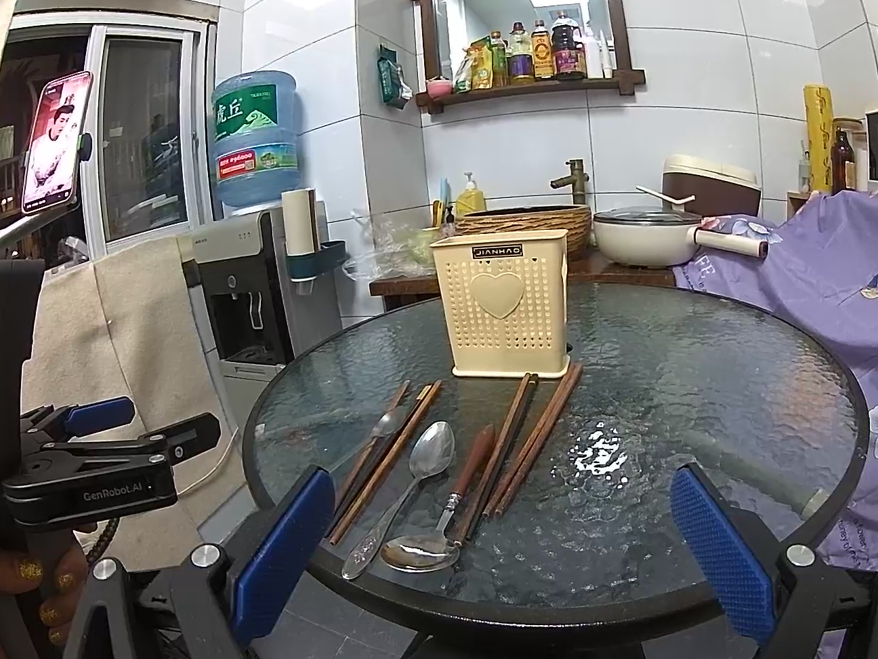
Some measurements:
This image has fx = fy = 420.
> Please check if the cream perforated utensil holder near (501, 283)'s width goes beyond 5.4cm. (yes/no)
Yes.
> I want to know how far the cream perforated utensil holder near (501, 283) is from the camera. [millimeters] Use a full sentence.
The camera sees the cream perforated utensil holder near (501, 283) at a depth of 429mm.
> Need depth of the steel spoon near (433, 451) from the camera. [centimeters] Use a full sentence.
The camera is separated from the steel spoon near (433, 451) by 31.6cm.
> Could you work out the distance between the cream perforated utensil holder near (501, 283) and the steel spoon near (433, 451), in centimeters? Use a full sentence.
distance from the cream perforated utensil holder near (501, 283) to the steel spoon near (433, 451) is roughly 19.4cm
